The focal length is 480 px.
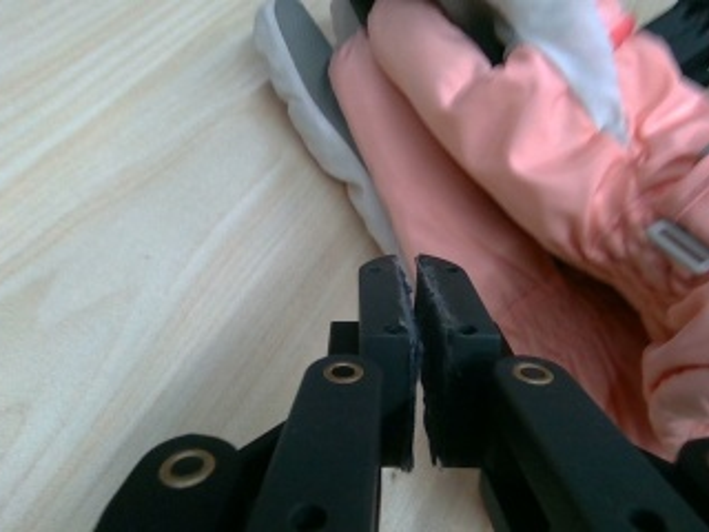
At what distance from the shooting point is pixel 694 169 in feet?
0.325

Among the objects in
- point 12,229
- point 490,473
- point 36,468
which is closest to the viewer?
point 490,473

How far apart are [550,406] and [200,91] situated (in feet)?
0.569

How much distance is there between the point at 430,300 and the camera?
0.294 ft

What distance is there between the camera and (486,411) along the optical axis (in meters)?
0.075

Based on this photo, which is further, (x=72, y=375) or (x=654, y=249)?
(x=72, y=375)

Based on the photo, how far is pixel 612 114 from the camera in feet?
0.370

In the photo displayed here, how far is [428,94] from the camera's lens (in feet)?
0.442

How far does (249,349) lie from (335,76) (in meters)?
0.098

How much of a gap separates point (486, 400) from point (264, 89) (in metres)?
0.161

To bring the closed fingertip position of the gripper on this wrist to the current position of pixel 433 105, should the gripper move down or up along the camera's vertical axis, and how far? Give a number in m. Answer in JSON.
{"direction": "up", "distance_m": 0.053}

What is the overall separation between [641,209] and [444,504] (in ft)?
0.330

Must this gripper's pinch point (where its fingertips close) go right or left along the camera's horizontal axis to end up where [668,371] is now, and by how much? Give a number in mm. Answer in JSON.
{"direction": "right", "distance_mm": 55}

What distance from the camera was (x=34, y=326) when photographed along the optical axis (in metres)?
0.141

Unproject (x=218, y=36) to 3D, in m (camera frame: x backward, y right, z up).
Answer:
(-0.201, -0.057, 0.096)

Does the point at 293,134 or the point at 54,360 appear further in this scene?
the point at 293,134

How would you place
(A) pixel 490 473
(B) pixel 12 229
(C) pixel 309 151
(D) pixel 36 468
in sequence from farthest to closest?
(C) pixel 309 151, (B) pixel 12 229, (D) pixel 36 468, (A) pixel 490 473

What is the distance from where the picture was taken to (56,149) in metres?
0.165

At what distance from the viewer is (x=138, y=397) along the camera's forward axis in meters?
0.140

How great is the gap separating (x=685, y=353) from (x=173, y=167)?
0.161m

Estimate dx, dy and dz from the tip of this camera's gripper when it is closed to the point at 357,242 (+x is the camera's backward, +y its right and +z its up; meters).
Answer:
(-0.062, -0.011, 0.016)

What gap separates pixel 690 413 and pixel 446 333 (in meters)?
0.058

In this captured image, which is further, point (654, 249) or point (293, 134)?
point (293, 134)

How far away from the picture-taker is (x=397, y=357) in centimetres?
7.8

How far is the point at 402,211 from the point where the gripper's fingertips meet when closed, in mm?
49

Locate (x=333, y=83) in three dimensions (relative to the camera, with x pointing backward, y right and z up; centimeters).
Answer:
(-17.2, -0.7, 6.5)

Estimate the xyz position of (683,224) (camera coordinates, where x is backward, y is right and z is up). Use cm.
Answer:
(-10.0, 7.0, 0.9)
